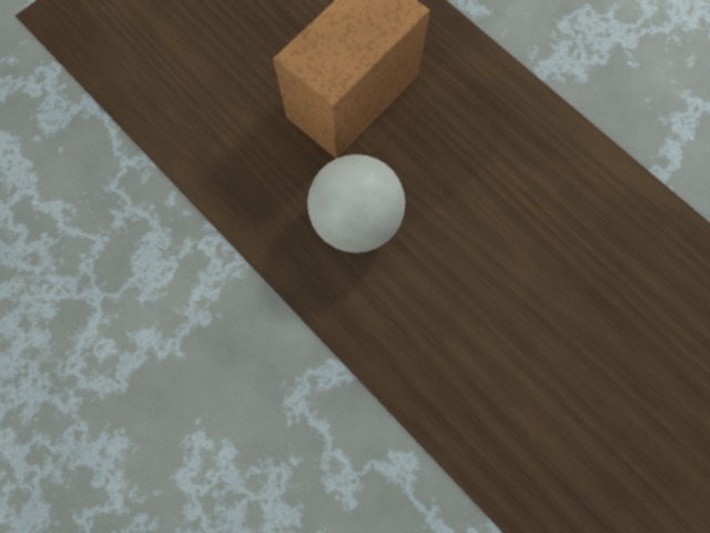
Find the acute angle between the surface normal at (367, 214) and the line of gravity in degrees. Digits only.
36
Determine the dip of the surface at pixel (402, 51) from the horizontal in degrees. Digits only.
90
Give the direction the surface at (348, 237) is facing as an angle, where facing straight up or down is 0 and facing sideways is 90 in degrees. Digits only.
63
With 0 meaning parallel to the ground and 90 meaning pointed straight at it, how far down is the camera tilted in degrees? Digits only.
75
